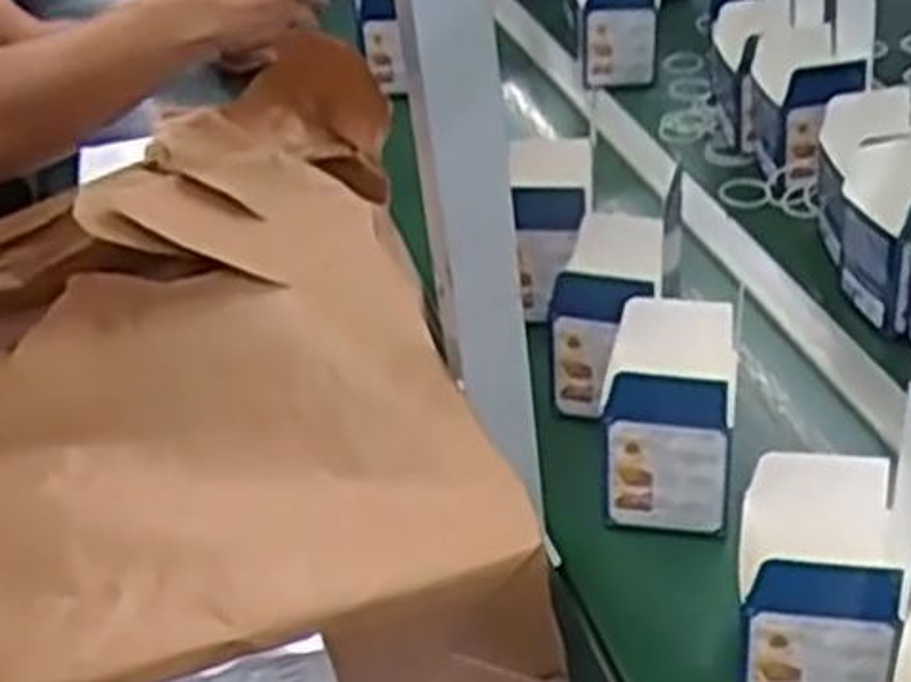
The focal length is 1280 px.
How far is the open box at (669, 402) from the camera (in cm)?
82.9
